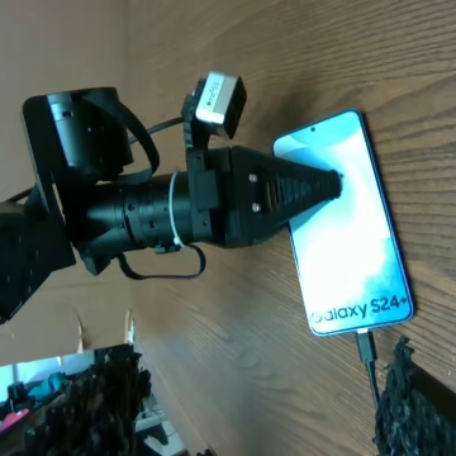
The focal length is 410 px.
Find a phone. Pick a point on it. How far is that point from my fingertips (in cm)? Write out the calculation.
Where the fingertips would meet: pixel (264, 377), depth: about 9.5 cm
Phone: pixel (357, 297), depth: about 30.0 cm
Forward = object depth - fingertip depth = 30.0 - 9.5 = 20.5 cm
Right of the fingertips: about 6.8 cm
Down from the fingertips: about 1.7 cm
Straight-line distance = sqrt(forward^2 + right^2 + down^2) = sqrt(20.5^2 + 6.8^2 + 1.7^2) = 21.7 cm
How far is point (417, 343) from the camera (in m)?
0.280
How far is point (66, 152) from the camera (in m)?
0.278
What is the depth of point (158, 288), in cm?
73.8
